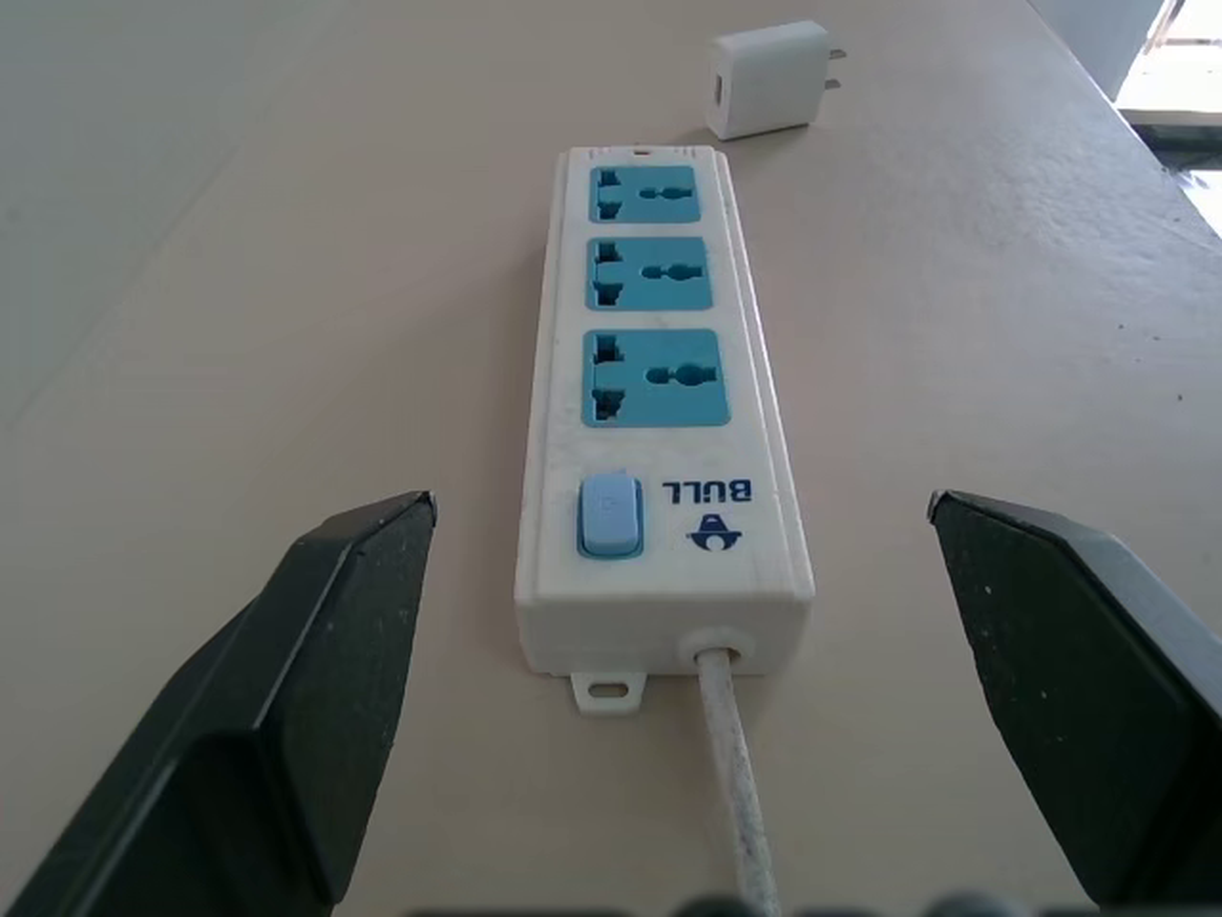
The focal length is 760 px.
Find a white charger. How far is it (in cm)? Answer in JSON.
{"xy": [770, 71], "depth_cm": 29.7}
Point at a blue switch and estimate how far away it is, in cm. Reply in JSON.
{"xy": [608, 507], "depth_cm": 14.5}
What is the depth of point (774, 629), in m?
0.143
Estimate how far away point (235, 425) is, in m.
0.210
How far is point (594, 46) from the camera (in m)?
0.374
